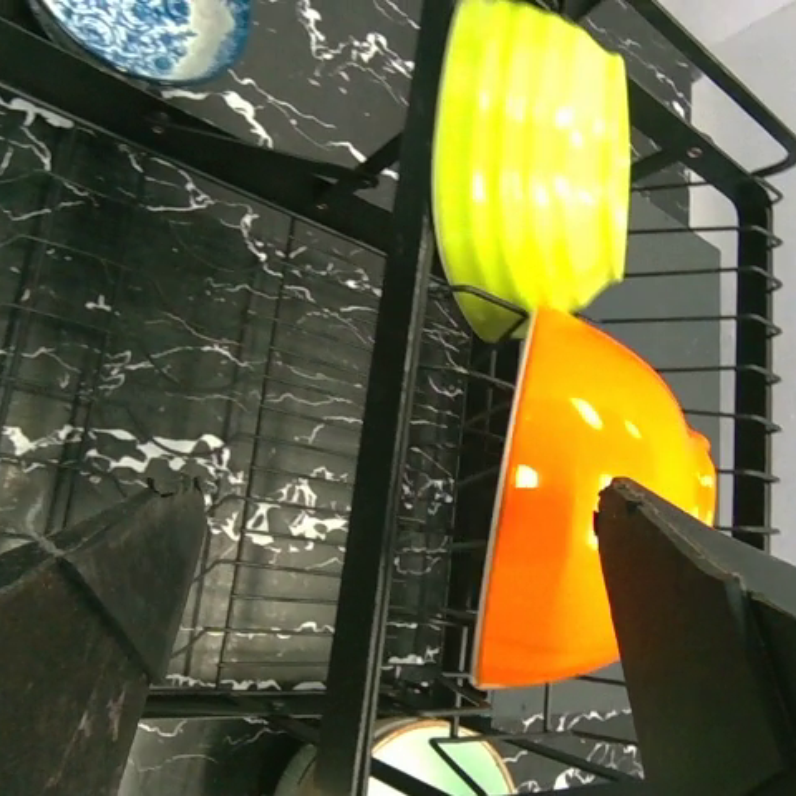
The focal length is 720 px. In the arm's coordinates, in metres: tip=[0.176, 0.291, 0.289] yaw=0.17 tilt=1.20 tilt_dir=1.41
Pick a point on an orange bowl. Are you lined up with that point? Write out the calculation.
Orange bowl: at (601, 430)
Going straight down, the gripper lands at: (58, 528)
Offset right in the picture ≈ 0.063 m
Offset up in the picture ≈ 0.019 m
Picture right, in the arm's axes = (cos(yaw), sin(yaw)) = (cos(0.17), sin(0.17)) = (0.986, 0.169)
Picture up, in the arm's axes = (-sin(yaw), cos(yaw)) = (-0.169, 0.986)
Move = offset right · picture right + offset up · picture up = 0.063 · (0.986, 0.169) + 0.019 · (-0.169, 0.986) = (0.059, 0.029) m
Goal = tip + move = (0.176, 0.291) + (0.059, 0.029) = (0.235, 0.320) m
Distance to move = √(0.059² + 0.029²) = 0.066 m
Lined up (within 0.02 m)? 0.066 ≥ 0.02, so no
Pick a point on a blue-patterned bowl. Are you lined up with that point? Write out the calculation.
Blue-patterned bowl: at (171, 42)
Going straight down, the gripper lands at: (58, 528)
Offset right in the picture ≈ 0.028 m
Offset up in the picture ≈ 0.272 m
Picture right, in the arm's axes = (cos(yaw), sin(yaw)) = (cos(0.17), sin(0.17)) = (0.986, 0.169)
Picture up, in the arm's axes = (-sin(yaw), cos(yaw)) = (-0.169, 0.986)
Move = offset right · picture right + offset up · picture up = 0.028 · (0.986, 0.169) + 0.272 · (-0.169, 0.986) = (-0.018, 0.273) m
Goal = tip + move = (0.176, 0.291) + (-0.018, 0.273) = (0.158, 0.564) m
Distance to move = √((-0.018)² + 0.273²) = 0.274 m
Lined up (within 0.02 m)? 0.274 ≥ 0.02, so no
